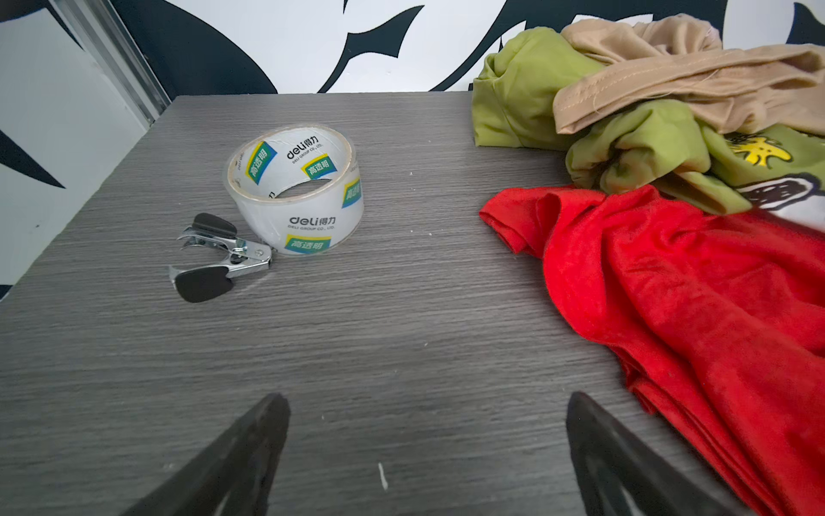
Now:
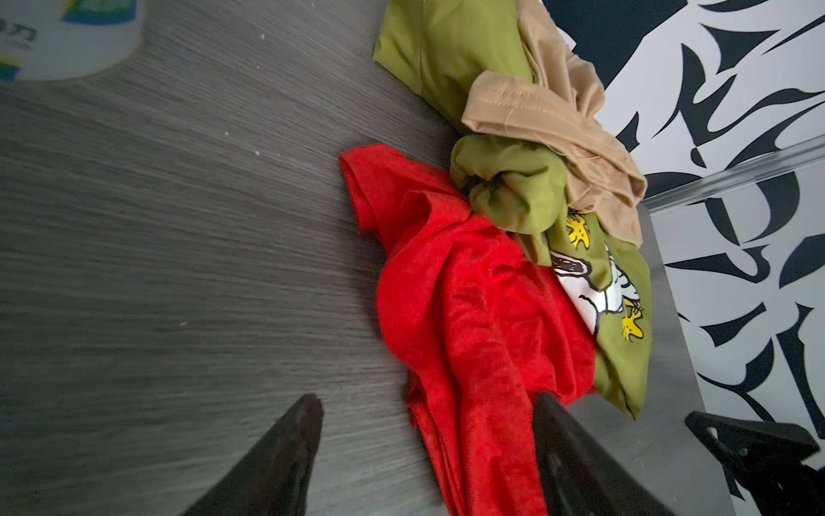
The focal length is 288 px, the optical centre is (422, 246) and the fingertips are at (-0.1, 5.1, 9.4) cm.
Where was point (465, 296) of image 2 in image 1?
[643, 268]
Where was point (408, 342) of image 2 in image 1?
[601, 328]
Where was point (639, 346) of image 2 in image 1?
out of view
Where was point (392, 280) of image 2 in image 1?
[557, 278]
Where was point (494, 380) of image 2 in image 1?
[723, 330]
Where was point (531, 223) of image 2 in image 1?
[662, 160]
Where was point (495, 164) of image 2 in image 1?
[603, 142]
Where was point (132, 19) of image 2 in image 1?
[360, 196]
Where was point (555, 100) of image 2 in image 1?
[633, 64]
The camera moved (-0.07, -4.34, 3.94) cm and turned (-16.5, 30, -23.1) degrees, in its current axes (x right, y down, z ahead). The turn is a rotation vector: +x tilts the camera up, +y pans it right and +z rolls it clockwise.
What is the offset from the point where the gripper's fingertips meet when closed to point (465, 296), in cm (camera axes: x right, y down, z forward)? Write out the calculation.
Match in image 1: (643, 268)
Lens distortion: small
With the camera's turn undone = (643, 268) rotated by (16.5, -30, 23.1) degrees = (456, 230)
Disparity in y = 230 − 296 = -66 px
Pixels from centre = 230 − 246 = -16 px
Depth = (focal length × move down − pixels from centre × move ahead) / disparity = (288 × (-4.34) − (-16) × 3.94) / (-66) = (-1249.92 − (-63.04)) / (-66) = -1186.88 / (-66) = 18.0 cm
Right of the camera ≈ 2.7 cm
Down from the camera ≈ 2.9 cm
Offset = (right, down, depth) − fingertips = (2.7, 2.9, 18.0) − (-0.1, 5.1, 9.4) = (2.8, -2.2, 8.6) cm
Is that point where the fingertips would close? no
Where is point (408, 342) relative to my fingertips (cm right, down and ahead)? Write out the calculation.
Match in image 1: (601, 328)
Lens distortion: small
With the camera's turn undone = (601, 328) rotated by (16.5, -30, 23.1) degrees = (408, 263)
Disparity in y = 263 − 342 = -79 px
Pixels from centre = 263 − 246 = 17 px
Depth = (focal length × move down − pixels from centre × move ahead) / disparity = (288 × (-4.34) − 17 × 3.94) / (-79) = (-1249.92 − 66.98) / (-79) = -1316.9 / (-79) = 16.7 cm
Right of the camera ≈ -0.8 cm
Down from the camera ≈ 5.2 cm
Offset = (right, down, depth) − fingertips = (-0.8, 5.2, 16.7) − (-0.1, 5.1, 9.4) = (-0.7, 0.1, 7.3) cm
Is that point where the fingertips would close? no
